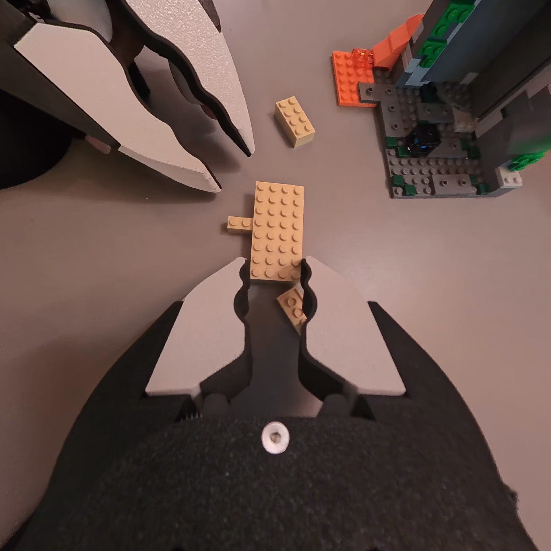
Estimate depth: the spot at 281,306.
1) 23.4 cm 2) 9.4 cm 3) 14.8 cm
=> 3
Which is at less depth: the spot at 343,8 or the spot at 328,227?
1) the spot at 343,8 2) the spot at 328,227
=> 2
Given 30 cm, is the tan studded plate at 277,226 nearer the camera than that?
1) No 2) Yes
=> 2
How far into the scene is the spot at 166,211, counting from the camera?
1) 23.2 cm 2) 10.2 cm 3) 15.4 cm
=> 3
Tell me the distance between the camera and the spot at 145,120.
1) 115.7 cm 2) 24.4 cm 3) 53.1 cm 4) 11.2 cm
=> 4
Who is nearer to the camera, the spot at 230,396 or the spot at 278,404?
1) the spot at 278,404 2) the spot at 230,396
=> 2
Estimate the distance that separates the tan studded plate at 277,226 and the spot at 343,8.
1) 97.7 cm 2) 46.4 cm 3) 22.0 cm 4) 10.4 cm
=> 3
